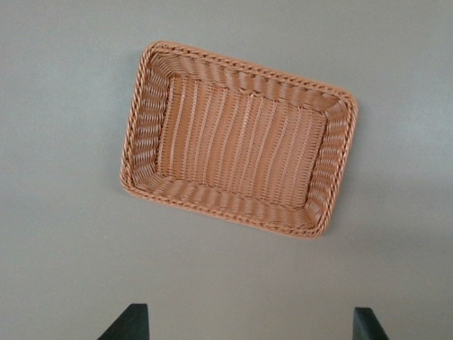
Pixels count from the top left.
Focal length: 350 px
<question>Give a pixel on an empty brown wicker basket, and its distance along the optical axis in cm.</question>
<answer>(239, 216), 57 centimetres</answer>
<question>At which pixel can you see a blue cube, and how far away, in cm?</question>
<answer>No blue cube in view, so I can't say.</answer>
